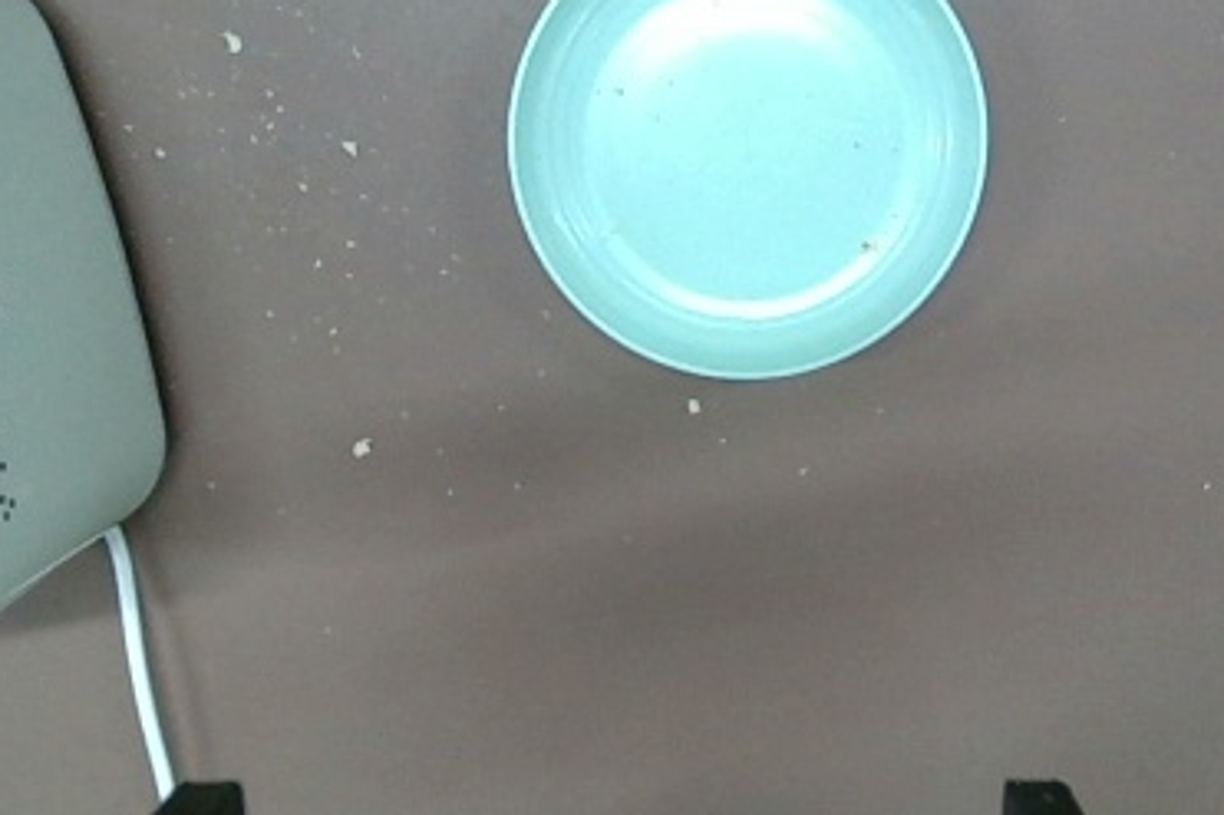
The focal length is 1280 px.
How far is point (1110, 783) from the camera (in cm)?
61.2
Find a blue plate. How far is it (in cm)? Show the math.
Pixel: (747, 113)
Opposite edges: (509, 138), (984, 138)
Apparent span = 984 − 509 = 475 px
True span ≈ 19.8 cm
Depth = focal length × true span ÷ apparent span = 1280 × 19.8 ÷ 475 = 53.4 cm
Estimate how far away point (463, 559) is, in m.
0.59
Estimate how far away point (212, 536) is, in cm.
58.7
